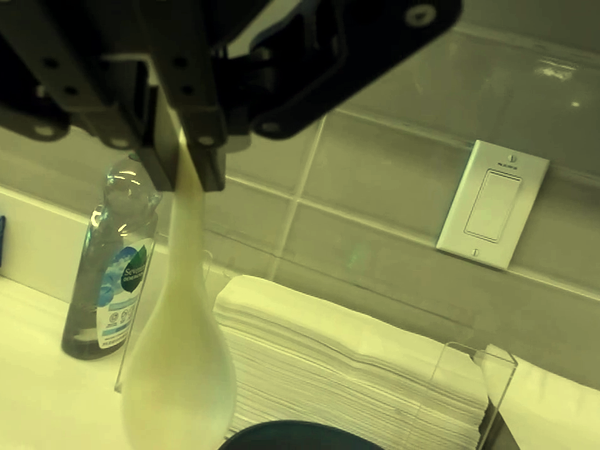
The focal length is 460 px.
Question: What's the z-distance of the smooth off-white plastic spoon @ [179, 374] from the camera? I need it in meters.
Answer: Approximately 0.16 m

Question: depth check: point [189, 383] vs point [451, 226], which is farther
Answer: Point [451, 226]

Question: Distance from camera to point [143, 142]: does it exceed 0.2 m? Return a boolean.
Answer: False

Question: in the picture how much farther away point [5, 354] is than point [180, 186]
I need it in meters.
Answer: Approximately 0.25 m

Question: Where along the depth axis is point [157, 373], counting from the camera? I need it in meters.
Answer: Approximately 0.16 m

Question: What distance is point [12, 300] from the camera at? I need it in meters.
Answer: Approximately 0.51 m

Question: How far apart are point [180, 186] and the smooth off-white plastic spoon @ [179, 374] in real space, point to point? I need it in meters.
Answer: Approximately 0.07 m

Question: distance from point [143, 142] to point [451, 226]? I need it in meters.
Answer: Approximately 0.39 m

